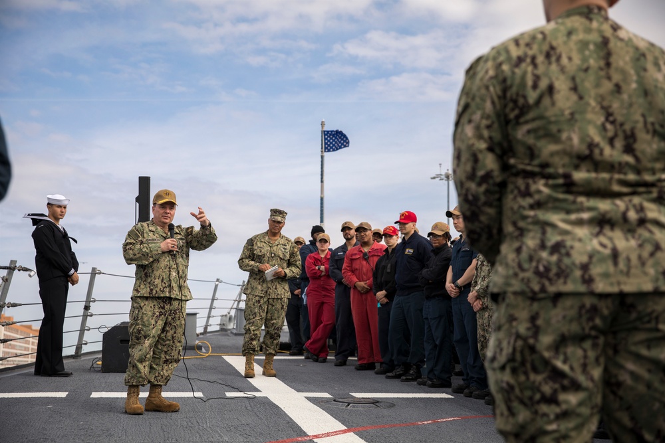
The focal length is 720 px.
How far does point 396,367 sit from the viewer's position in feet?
35.5

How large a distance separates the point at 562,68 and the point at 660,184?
18.8 inches

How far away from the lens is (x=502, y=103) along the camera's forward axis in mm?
2303

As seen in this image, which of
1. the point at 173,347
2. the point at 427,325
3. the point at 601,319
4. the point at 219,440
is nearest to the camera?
the point at 601,319

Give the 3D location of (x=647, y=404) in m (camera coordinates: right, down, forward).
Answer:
(0.95, 0.55, 2.18)

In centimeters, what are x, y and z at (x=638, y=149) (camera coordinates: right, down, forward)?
(95, -23, 224)

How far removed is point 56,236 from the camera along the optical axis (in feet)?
31.6

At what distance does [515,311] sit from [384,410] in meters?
5.27

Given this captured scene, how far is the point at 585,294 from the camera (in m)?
2.12

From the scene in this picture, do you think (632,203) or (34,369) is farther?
(34,369)

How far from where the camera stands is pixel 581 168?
2.20 meters

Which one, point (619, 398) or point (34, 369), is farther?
point (34, 369)

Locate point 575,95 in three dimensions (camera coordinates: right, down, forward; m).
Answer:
(0.76, -0.39, 2.24)

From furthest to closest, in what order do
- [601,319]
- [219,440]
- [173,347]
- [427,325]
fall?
[427,325] > [173,347] > [219,440] > [601,319]

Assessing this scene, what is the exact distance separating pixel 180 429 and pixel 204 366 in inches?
193

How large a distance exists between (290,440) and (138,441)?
117cm

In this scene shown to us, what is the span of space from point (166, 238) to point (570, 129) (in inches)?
218

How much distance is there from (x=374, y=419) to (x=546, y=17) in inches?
191

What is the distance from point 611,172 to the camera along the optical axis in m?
2.20

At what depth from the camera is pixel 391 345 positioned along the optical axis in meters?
10.6

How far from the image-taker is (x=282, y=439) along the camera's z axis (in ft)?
18.5

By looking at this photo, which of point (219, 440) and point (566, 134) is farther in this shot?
point (219, 440)

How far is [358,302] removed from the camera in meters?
11.9
